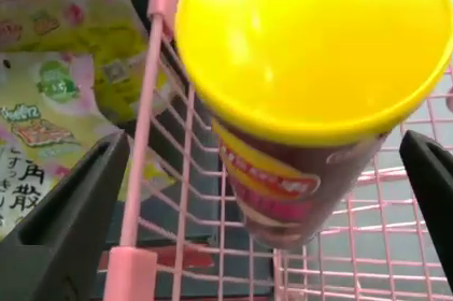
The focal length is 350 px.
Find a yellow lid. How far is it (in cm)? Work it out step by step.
Position in the image: (316, 40)
Endpoints: (180, 53), (450, 53)
Span in the image = 450 - 180 = 270 px
Actual span ≈ 6.1 cm
Distance = focal length · actual span / span in the image = 350 · 6.1 / 270 = 7.9 cm
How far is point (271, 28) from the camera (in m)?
0.082
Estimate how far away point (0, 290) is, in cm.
6.4
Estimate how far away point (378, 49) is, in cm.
7.8
